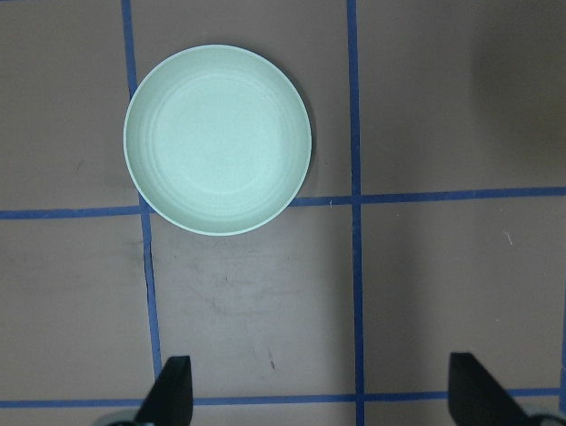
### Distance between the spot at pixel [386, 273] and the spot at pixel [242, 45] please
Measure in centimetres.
30.0 cm

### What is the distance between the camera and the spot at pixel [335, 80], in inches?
17.9 in

